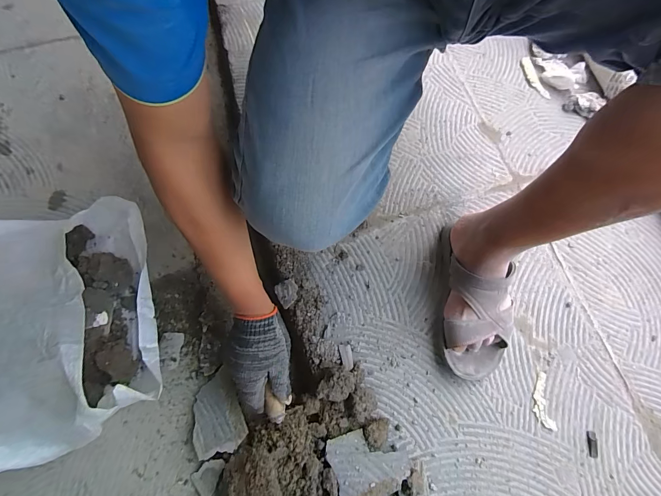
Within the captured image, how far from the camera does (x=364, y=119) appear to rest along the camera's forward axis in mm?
315

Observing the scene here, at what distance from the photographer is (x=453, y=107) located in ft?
2.239

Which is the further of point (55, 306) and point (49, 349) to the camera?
point (55, 306)

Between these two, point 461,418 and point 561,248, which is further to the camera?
point 561,248

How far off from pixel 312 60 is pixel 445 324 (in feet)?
1.360

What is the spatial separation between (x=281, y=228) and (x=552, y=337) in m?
0.495

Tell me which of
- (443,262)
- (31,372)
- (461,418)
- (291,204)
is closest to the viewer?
(291,204)

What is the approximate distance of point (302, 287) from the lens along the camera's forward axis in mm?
558

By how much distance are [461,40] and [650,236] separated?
0.508 metres

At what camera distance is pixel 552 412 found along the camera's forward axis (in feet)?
1.661

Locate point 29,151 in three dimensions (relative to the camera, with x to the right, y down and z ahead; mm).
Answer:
(-562, -181, 627)

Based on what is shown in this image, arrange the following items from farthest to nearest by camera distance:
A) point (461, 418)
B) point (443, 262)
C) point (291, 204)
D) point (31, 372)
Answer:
point (443, 262) → point (461, 418) → point (31, 372) → point (291, 204)

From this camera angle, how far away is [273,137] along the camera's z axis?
30.0 centimetres

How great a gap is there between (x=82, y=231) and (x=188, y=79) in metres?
0.425

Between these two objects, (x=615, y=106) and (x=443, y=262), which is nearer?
(x=615, y=106)

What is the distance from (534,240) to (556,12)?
232mm

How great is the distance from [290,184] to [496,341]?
0.408m

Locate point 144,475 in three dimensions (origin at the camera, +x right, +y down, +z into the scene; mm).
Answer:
(-264, 323, 476)

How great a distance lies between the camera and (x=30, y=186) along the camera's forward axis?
0.605 m

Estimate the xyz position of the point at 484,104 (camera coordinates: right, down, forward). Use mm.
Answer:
(312, -292, 682)

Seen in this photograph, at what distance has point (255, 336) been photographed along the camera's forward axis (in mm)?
417

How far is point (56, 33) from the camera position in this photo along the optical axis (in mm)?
698

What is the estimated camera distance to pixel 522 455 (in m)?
0.490
